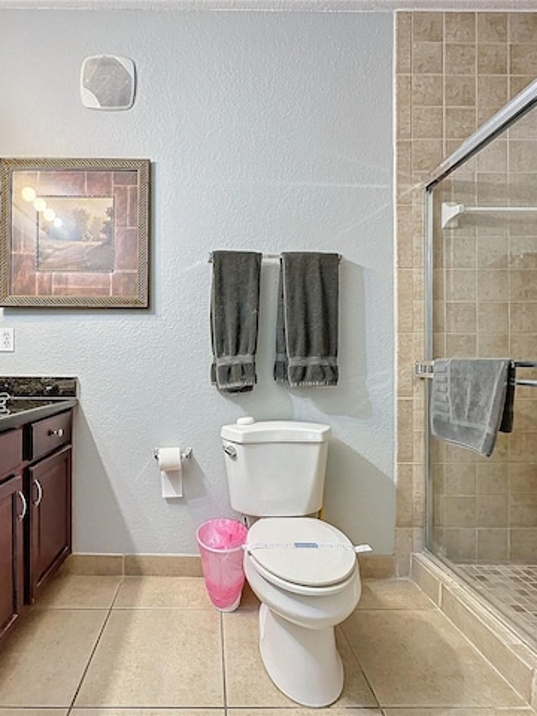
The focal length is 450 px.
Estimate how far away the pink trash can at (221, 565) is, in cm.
168.5
